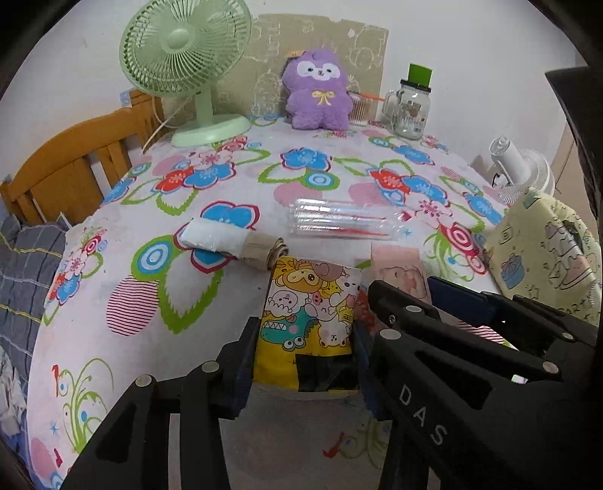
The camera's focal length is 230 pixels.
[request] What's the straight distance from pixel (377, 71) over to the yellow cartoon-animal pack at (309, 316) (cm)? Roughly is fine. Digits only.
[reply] 64
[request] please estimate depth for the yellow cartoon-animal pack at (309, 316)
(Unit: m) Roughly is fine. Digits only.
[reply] 0.11
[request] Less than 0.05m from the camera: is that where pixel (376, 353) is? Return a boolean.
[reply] false
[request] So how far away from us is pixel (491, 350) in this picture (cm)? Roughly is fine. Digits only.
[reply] 5
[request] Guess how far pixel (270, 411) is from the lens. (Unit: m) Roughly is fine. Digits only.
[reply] 0.11
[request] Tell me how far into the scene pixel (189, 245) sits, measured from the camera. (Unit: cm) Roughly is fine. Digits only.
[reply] 18
